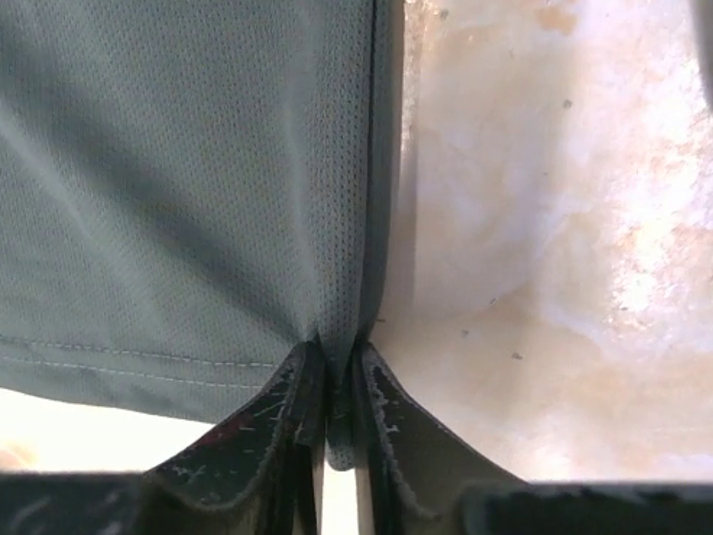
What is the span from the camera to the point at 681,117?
113 millimetres

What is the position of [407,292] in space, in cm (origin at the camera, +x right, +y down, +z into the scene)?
(1.1, 0.6, 14.2)

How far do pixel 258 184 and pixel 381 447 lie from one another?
74mm

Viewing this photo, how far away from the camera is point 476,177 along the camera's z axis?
0.417 feet

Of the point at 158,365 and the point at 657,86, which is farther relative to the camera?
the point at 158,365

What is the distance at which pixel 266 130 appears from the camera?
0.13 m

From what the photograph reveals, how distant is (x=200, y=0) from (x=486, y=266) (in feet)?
0.27

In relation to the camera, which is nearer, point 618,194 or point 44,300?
point 618,194

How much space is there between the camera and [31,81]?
0.14m

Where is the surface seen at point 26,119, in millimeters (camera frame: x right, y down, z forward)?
(-78, -35, 146)

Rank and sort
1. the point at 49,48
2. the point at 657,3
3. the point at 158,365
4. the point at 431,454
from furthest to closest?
the point at 158,365
the point at 49,48
the point at 657,3
the point at 431,454

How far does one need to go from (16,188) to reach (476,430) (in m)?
0.13

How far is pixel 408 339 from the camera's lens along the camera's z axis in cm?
14.7

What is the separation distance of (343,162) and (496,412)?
0.07 m

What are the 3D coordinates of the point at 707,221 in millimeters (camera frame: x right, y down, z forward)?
(67, -9, 119)

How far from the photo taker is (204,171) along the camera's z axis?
0.14 metres

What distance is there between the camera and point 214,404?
6.64 inches

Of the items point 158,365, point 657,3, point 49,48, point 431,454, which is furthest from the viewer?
point 158,365

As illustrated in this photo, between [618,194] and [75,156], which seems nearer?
[618,194]

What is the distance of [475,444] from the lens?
0.15 meters

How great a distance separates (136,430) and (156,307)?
48mm

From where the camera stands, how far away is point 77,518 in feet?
0.10

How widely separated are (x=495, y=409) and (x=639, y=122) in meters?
0.07
